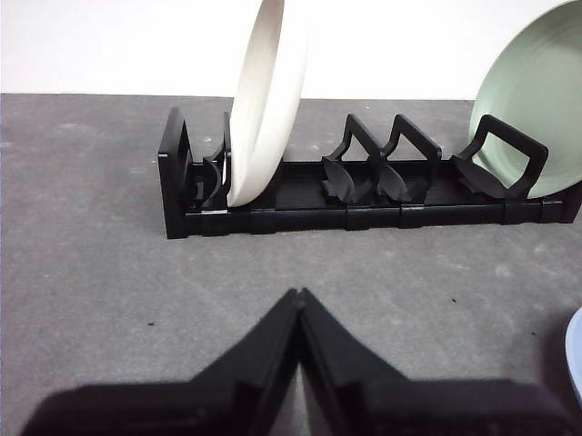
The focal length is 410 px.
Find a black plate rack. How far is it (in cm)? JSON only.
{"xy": [334, 193], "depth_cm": 41.3}
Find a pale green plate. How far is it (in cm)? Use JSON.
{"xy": [530, 90], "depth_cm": 45.2}
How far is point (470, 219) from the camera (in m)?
0.404
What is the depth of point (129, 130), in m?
0.557
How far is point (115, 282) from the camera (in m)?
0.306
